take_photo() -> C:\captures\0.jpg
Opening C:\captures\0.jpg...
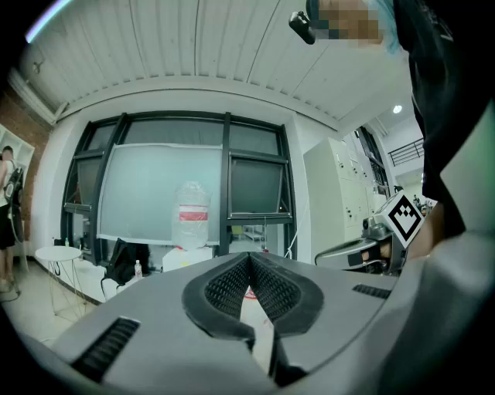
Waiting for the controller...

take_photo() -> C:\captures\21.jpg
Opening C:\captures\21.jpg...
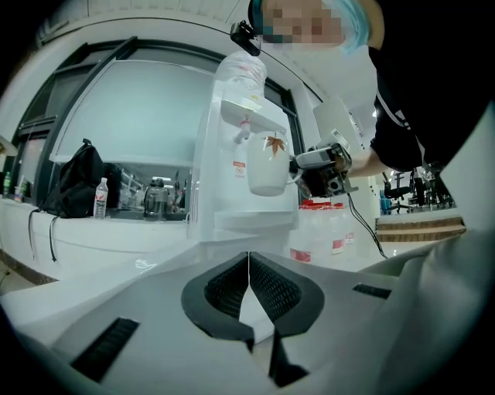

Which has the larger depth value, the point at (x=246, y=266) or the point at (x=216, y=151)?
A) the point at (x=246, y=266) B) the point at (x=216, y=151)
B
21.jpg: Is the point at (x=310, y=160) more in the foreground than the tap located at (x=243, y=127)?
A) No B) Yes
B
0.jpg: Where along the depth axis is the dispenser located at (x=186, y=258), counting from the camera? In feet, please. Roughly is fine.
2 ft.
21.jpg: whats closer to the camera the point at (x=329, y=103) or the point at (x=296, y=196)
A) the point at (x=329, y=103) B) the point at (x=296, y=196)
B
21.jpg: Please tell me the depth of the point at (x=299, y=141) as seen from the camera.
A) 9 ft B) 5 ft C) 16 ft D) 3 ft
B
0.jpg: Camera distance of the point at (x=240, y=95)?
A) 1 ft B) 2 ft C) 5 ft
C
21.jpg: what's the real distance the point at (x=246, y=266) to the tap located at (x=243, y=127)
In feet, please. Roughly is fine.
1 ft.
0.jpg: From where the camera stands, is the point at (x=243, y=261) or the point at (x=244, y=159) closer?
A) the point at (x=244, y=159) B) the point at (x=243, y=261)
B
